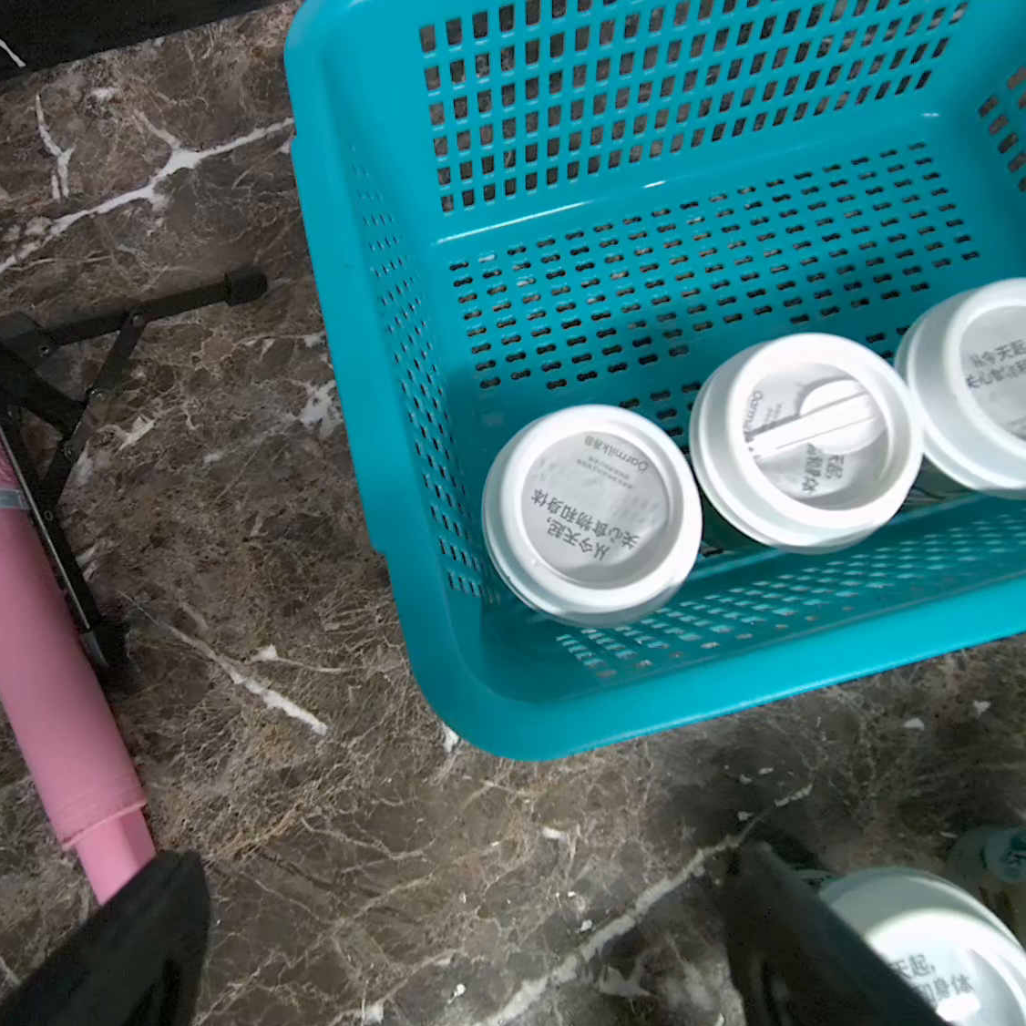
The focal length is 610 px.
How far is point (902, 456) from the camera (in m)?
0.201
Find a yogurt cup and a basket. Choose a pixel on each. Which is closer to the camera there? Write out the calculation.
Yogurt cup: pixel (591, 491), depth ≈ 20.9 cm
Basket: pixel (610, 191), depth ≈ 31.3 cm
Comparison: 20.9 < 31.3
Answer: yogurt cup
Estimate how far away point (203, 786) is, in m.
0.261
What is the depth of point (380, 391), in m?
0.185
